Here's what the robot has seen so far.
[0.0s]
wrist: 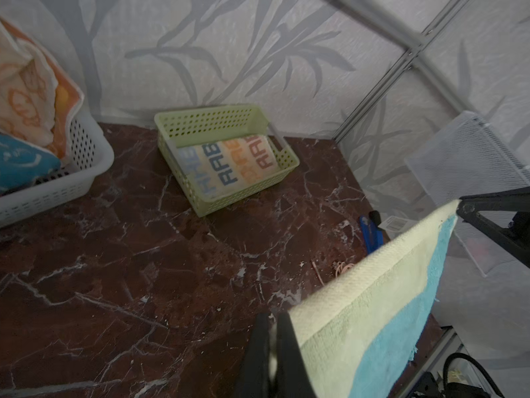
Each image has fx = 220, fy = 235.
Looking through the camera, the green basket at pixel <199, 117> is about 536 mm away.
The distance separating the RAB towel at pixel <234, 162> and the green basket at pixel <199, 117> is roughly 125 mm.
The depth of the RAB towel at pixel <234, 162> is 575 mm.
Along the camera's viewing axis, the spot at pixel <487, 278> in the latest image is 590 mm out.
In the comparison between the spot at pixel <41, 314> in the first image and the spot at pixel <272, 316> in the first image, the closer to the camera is the spot at pixel <41, 314> in the first image.
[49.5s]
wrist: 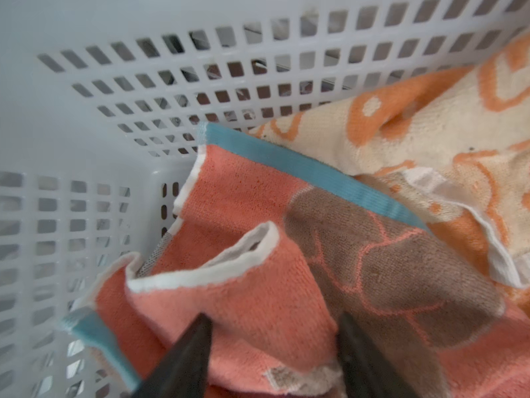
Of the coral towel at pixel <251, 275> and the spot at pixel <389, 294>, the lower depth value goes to the coral towel at pixel <251, 275>.
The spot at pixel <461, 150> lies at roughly 93 mm from the camera.
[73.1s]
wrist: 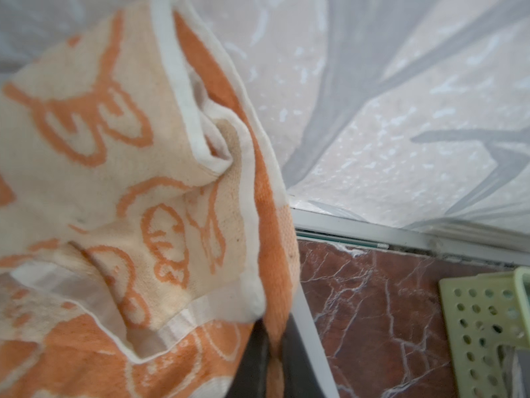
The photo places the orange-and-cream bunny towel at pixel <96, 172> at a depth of 101 mm.
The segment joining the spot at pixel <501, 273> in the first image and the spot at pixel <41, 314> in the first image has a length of 968 mm.
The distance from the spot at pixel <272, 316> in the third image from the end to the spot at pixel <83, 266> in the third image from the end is 334 mm.
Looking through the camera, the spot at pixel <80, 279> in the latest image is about 138 mm away.
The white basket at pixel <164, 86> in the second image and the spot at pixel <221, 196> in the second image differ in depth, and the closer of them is the white basket at pixel <164, 86> in the second image.
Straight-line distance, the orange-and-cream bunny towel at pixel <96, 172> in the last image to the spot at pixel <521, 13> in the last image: 183 mm.
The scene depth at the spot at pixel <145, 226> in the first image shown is 430 mm.
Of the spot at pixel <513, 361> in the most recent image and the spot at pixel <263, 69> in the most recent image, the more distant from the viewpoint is the spot at pixel <513, 361> in the most recent image.
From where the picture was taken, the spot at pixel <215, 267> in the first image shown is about 447 mm away.
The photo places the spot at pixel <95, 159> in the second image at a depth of 138 mm.
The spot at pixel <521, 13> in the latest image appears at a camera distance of 81 mm.
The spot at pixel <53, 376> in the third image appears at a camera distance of 138 mm.
